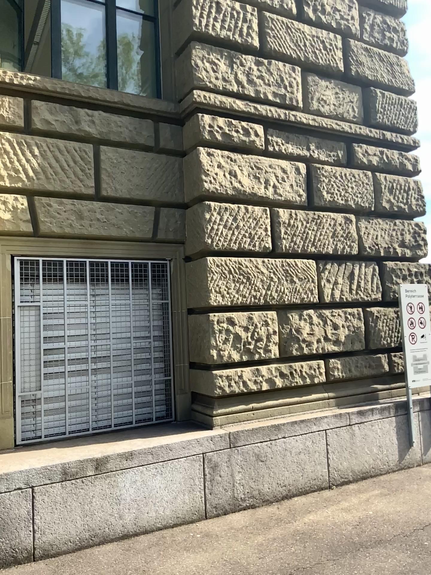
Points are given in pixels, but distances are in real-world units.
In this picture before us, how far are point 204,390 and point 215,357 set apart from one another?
0.34 meters

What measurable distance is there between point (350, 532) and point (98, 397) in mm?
2319

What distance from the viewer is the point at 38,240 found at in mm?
3977

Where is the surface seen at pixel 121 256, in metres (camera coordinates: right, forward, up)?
(-0.85, 4.36, 0.23)

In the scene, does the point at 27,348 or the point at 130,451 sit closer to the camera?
the point at 130,451

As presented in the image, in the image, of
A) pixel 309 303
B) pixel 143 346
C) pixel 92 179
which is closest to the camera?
pixel 92 179

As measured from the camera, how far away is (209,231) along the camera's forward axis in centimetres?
432

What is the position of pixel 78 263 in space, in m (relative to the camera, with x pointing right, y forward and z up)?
(-1.20, 4.22, 0.16)

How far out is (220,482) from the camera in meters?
3.95

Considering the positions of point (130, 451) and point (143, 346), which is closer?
point (130, 451)

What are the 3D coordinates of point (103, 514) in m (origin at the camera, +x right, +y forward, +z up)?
(-0.80, 3.44, -1.68)

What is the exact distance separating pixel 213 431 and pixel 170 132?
278cm

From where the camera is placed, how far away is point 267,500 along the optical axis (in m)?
4.18

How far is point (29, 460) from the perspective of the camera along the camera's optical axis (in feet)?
11.1

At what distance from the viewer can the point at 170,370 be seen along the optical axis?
453 cm

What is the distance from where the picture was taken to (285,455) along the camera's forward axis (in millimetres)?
4262

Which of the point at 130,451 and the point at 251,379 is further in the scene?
the point at 251,379

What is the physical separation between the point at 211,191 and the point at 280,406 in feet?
6.93

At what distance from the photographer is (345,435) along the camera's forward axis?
4590 millimetres

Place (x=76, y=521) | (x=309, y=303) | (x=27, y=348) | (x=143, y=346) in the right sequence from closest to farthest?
1. (x=76, y=521)
2. (x=27, y=348)
3. (x=143, y=346)
4. (x=309, y=303)

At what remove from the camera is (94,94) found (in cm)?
423

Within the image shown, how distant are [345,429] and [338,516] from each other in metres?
0.97

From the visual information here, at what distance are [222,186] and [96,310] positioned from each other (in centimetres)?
161
